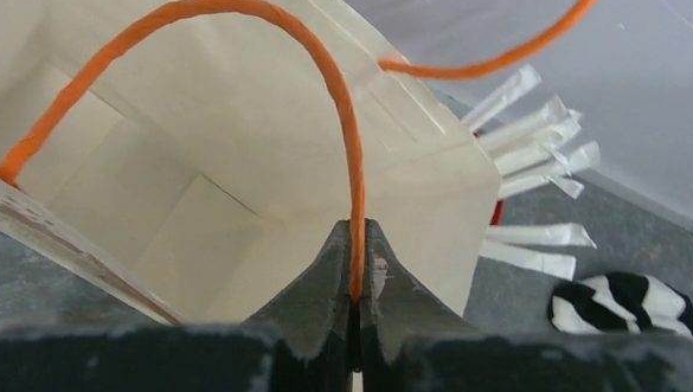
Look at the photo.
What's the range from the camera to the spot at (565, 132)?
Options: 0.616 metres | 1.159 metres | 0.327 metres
0.327 metres
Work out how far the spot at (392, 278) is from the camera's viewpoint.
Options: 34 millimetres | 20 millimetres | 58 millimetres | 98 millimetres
98 millimetres
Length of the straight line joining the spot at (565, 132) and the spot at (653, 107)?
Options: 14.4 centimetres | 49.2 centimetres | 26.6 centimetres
26.6 centimetres
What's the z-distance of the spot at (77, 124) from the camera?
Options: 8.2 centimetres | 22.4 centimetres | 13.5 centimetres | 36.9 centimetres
36.9 centimetres
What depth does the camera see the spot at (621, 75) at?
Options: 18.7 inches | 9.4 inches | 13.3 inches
18.7 inches
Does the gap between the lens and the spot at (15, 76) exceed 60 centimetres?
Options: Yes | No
No
